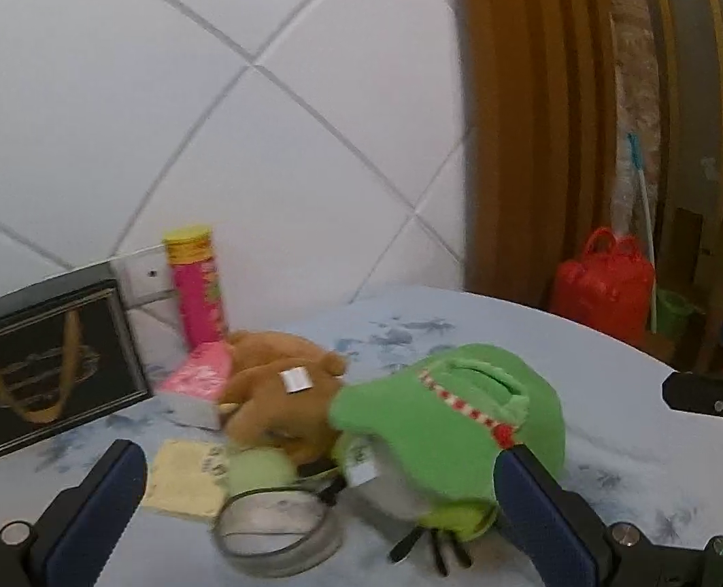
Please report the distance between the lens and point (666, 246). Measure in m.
Approximately 1.189 m
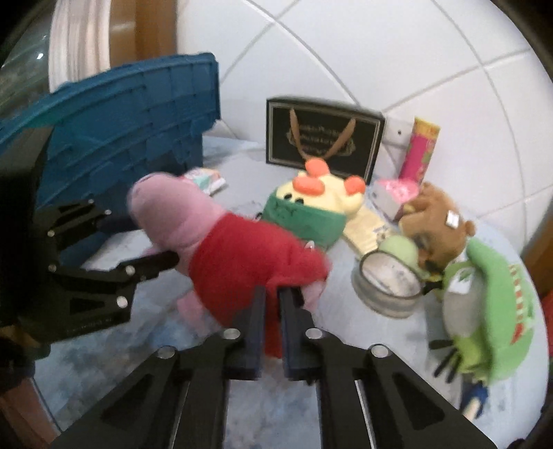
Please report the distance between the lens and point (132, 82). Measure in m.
Approximately 0.215 m
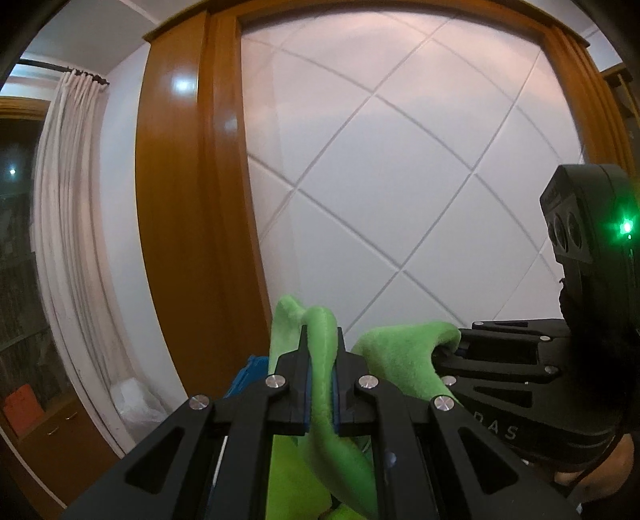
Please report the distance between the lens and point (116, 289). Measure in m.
Approximately 0.964 m
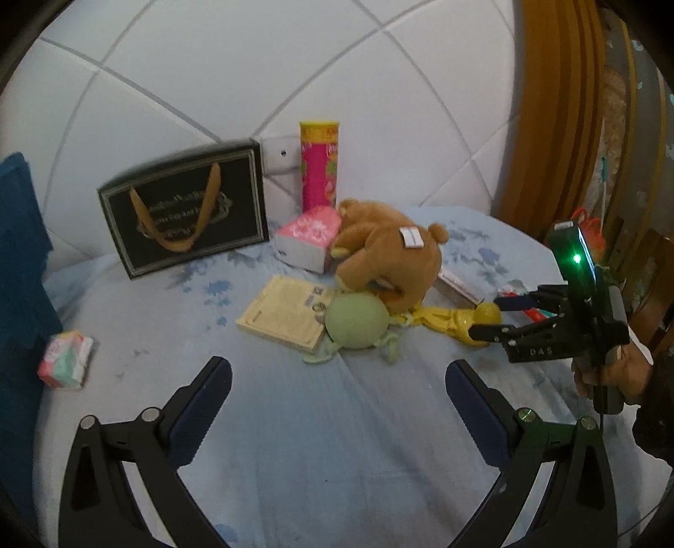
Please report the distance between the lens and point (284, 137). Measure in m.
Approximately 0.449 m
